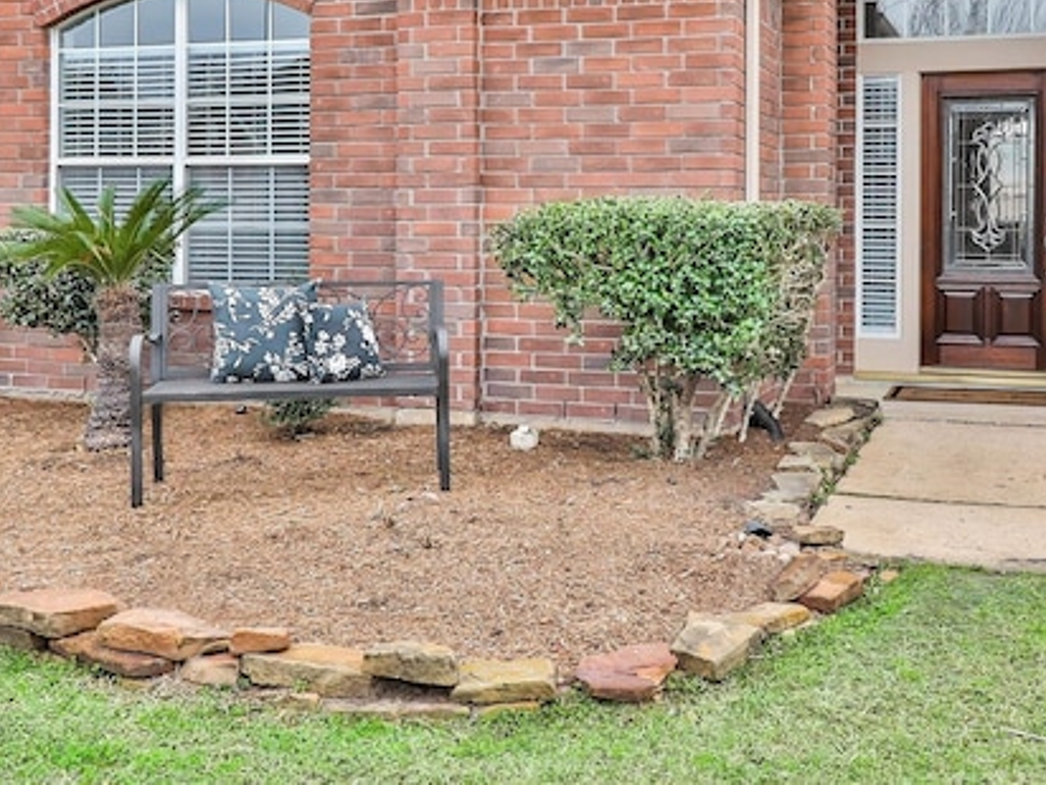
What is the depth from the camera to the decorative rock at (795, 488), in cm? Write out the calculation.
Edges: (763, 494), (821, 477)
Real size parallel to the image plane: about 27.6 cm
Size in the image = sqrt((821 - 763)^2 + (494 - 477)^2) = 60 px
Focal length: about 1190 px
Distance from the camera = focal length * real size / size in the image = 1190 * 27.6 / 60 = 547.4 cm
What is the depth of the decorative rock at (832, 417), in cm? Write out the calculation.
Edges: (803, 424), (853, 410)
Real size parallel to the image plane: about 31.0 cm
Size in the image = sqrt((853 - 803)^2 + (424 - 410)^2) = 52 px
Distance from the camera = focal length * real size / size in the image = 1190 * 31.0 / 52 = 709.4 cm
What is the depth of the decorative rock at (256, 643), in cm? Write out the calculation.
Edges: (228, 643), (292, 637)
Real size parallel to the image plane: about 18.7 cm
Size in the image = sqrt((292 - 228)^2 + (643 - 637)^2) = 64 px
Distance from the camera = focal length * real size / size in the image = 1190 * 18.7 / 64 = 347.7 cm
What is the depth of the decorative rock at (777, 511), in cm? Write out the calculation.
Edges: (745, 509), (807, 518)
Real size parallel to the image plane: about 26.0 cm
Size in the image = sqrt((807 - 745)^2 + (518 - 509)^2) = 63 px
Distance from the camera = focal length * real size / size in the image = 1190 * 26.0 / 63 = 491.1 cm
